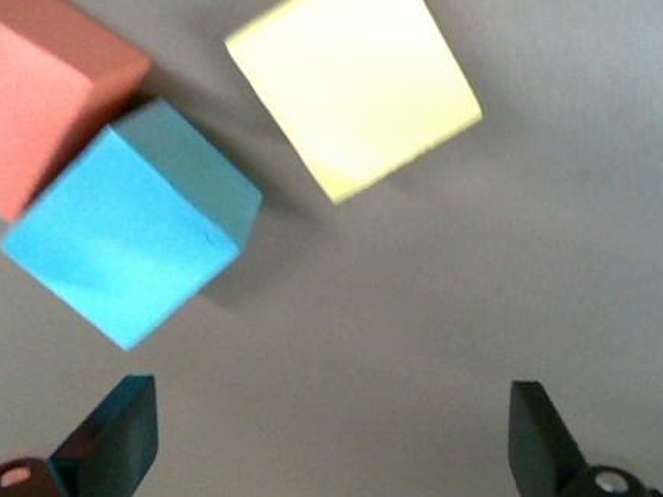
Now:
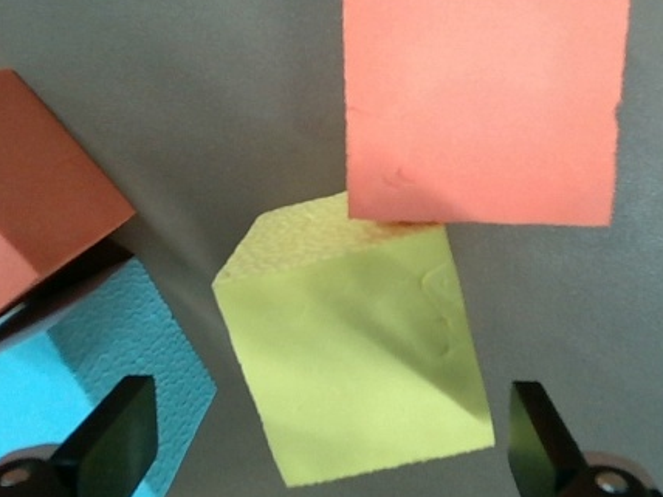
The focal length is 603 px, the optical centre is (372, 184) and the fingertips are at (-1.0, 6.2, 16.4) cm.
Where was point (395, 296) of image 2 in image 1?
[370, 7]
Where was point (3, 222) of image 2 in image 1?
[53, 52]
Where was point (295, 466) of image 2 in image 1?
[333, 174]
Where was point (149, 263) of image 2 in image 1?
[174, 102]
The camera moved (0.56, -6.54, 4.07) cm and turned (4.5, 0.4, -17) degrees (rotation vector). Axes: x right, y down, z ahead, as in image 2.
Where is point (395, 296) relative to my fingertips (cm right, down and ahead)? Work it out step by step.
In image 1: (370, 7)
Lens distortion: small
With the camera's turn undone = (370, 7) rotated by (-4.5, -0.4, 17) degrees = (410, 63)
Parallax in y = 63 − 296 = -233 px
Pixels from centre = 63 − 184 = -121 px
Depth = (focal length × move down − pixels from centre × move ahead) ÷ parallax = (603 × (-6.54) − (-121) × 4.07) ÷ (-233) = (-3943.62 − (-492.47)) ÷ (-233) = -3451.15 ÷ (-233) = 14.8 cm
Right of the camera = (x − centre x) × depth ÷ focal length = (395 − 372) × 14.8 ÷ 603 = 0.6 cm
Down from the camera = (y − centre y) × depth ÷ focal length = (296 − 184) × 14.8 ÷ 603 = 2.7 cm
Offset = (right, down, depth) − fingertips = (0.6, 2.7, 14.8) − (-1.0, 6.2, 16.4) = (1.6, -3.5, -1.6) cm
Would the fingertips close on that exact spot? no
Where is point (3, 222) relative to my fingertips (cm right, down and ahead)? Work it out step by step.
In image 1: (53, 52)
Lens distortion: small
With the camera's turn undone = (53, 52) rotated by (-4.5, -0.4, 17) degrees = (99, 14)
Parallax in y = 14 − 222 = -208 px
Pixels from centre = 14 − 184 = -170 px
Depth = (focal length × move down − pixels from centre × move ahead) ÷ parallax = (603 × (-6.54) − (-170) × 4.07) ÷ (-208) = (-3943.62 − (-691.9)) ÷ (-208) = -3251.72 ÷ (-208) = 15.6 cm
Right of the camera = (x − centre x) × depth ÷ focal length = (3 − 372) × 15.6 ÷ 603 = -9.5 cm
Down from the camera = (y − centre y) × depth ÷ focal length = (222 − 184) × 15.6 ÷ 603 = 1.0 cm
Offset = (right, down, depth) − fingertips = (-9.5, 1.0, 15.6) − (-1.0, 6.2, 16.4) = (-8.5, -5.2, -0.8) cm
Would the fingertips close on that exact spot? no
